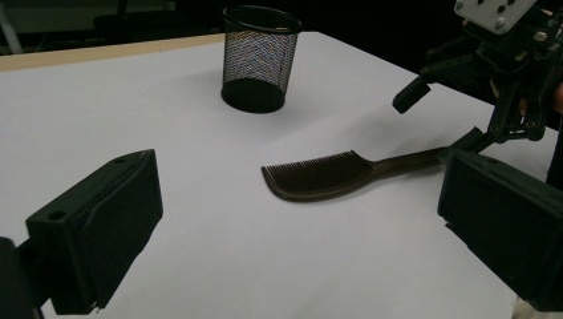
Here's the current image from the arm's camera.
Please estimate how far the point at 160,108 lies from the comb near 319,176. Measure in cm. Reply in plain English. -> Measured point to point, the point at 160,108 and the comb near 319,176 are 19.2 cm apart.
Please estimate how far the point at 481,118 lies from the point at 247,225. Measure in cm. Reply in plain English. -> Measured point to point, the point at 481,118 and the point at 247,225 are 43.0 cm apart.
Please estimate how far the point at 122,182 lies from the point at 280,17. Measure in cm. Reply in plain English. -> Measured point to point, the point at 122,182 and the point at 280,17 are 32.8 cm apart.
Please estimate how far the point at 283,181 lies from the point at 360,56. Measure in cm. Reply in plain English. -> Measured point to point, the point at 283,181 and the point at 360,56 are 43.9 cm apart.
